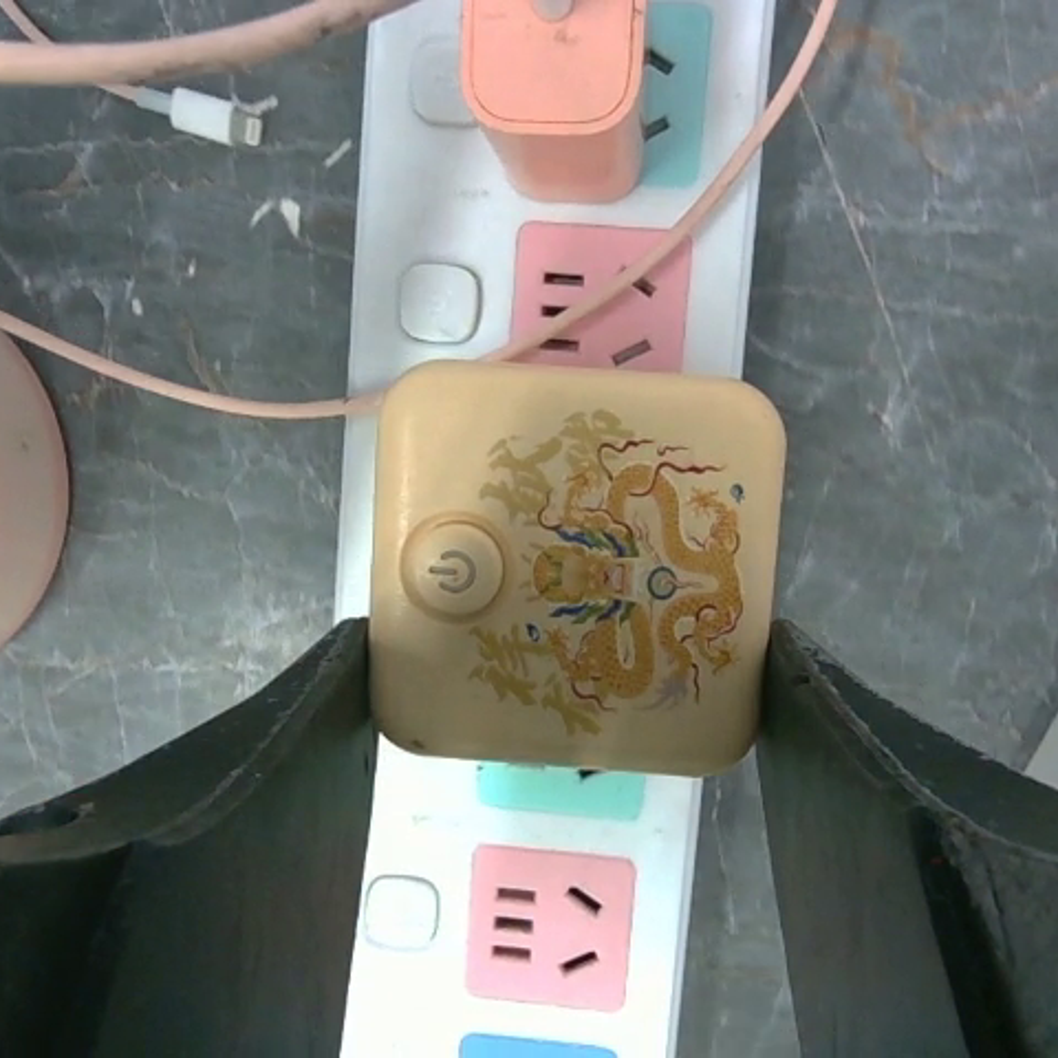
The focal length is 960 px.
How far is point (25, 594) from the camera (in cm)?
21.7
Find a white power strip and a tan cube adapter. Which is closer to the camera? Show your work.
White power strip: pixel (446, 214), depth: about 18.4 cm
Tan cube adapter: pixel (576, 523), depth: about 12.9 cm
Comparison: 12.9 < 18.4
Answer: tan cube adapter
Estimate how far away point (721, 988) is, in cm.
22.8
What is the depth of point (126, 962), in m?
0.063
